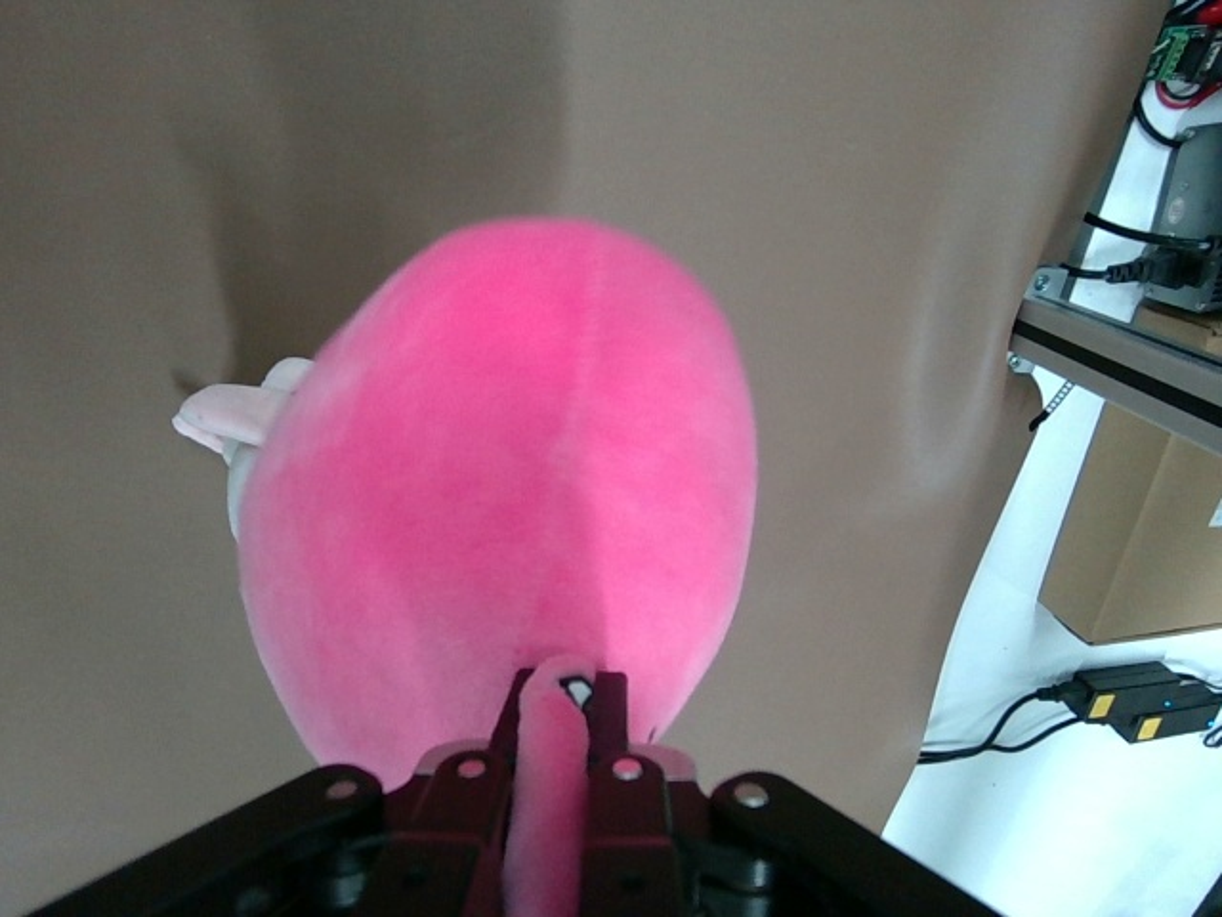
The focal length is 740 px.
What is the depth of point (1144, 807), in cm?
88.2
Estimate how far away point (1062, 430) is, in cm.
62.0
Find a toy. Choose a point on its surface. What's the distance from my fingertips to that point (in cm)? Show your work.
Where the fingertips would meet: pixel (570, 746), depth ≈ 16.4 cm
Toy: pixel (499, 480), depth ≈ 18.4 cm
Ahead = object depth - fingertip depth = 18.4 - 16.4 = 2.0 cm
Right of the fingertips ≈ -1.9 cm
Down from the fingertips ≈ -5.9 cm
Distance = √(ahead² + right² + down²) = √(2.0² + (-1.9)² + (-5.9)²) = 6.5 cm
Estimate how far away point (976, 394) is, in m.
0.576
